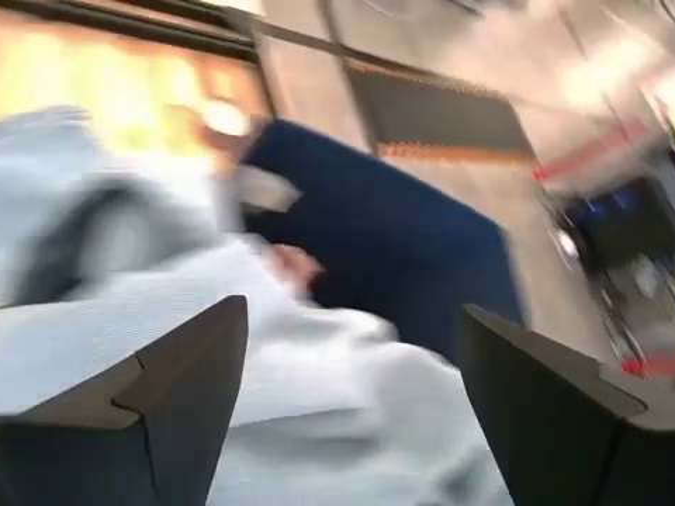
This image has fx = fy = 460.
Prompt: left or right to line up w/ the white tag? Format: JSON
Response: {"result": "left"}

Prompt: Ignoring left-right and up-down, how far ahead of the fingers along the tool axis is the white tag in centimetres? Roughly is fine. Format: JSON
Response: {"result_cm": 24}

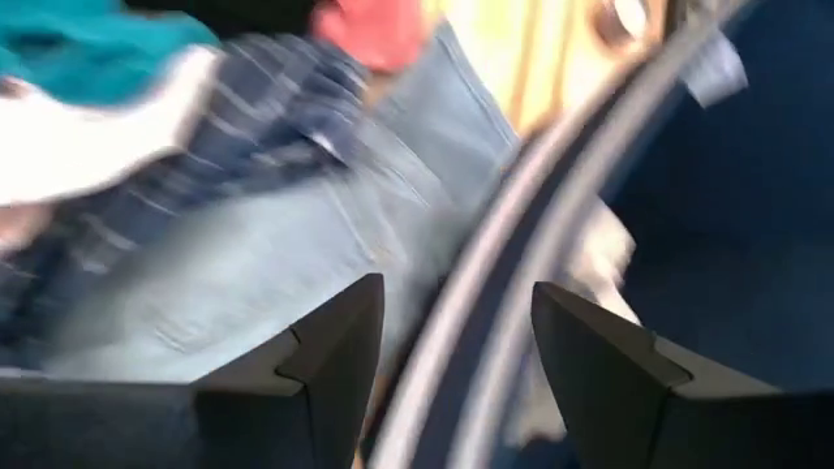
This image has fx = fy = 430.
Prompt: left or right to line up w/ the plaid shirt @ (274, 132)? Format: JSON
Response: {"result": "left"}

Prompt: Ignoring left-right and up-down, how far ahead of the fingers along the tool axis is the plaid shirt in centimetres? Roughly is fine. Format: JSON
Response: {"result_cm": 18}

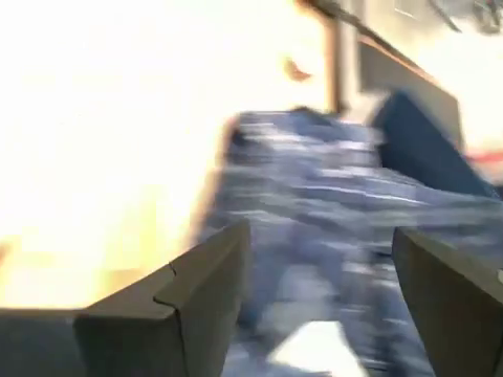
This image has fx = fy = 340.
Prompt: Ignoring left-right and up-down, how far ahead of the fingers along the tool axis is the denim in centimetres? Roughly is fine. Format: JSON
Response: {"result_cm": 7}

